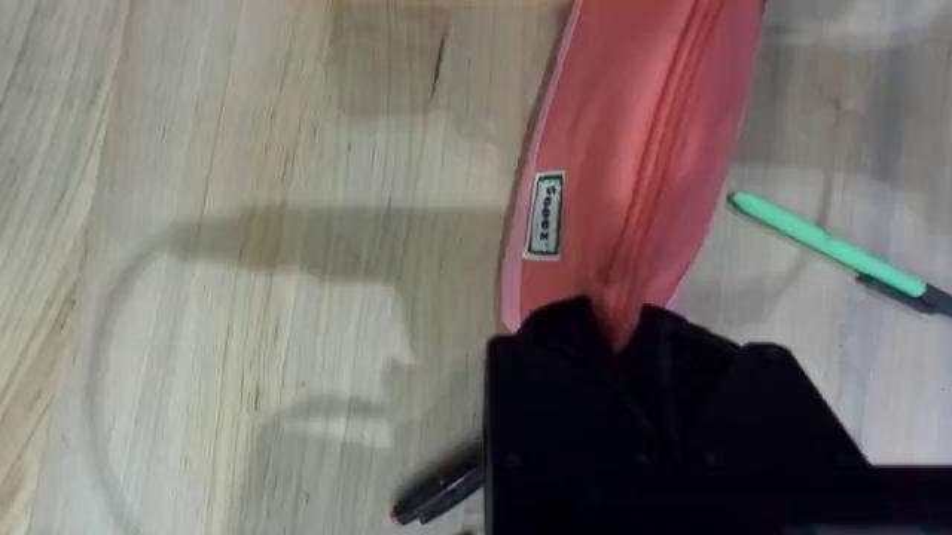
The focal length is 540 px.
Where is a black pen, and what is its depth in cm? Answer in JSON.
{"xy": [439, 492], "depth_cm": 24.3}
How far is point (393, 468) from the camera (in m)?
0.249
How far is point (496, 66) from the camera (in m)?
0.262
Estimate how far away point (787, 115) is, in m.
0.282
